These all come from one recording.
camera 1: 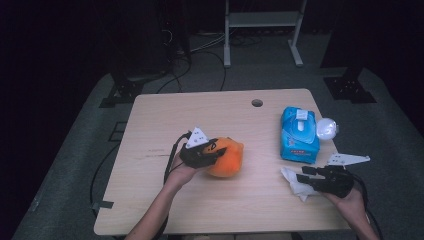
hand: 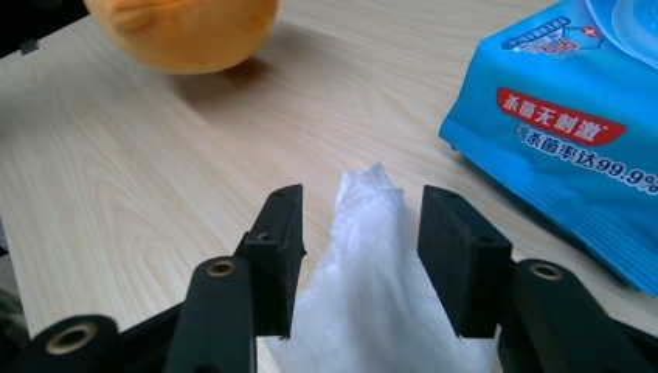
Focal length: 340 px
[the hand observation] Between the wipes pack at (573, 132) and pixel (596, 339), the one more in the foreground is pixel (596, 339).
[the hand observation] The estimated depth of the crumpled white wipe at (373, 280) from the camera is 11 cm.
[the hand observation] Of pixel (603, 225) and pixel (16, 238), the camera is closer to pixel (603, 225).
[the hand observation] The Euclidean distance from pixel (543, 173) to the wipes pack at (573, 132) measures 2 cm.
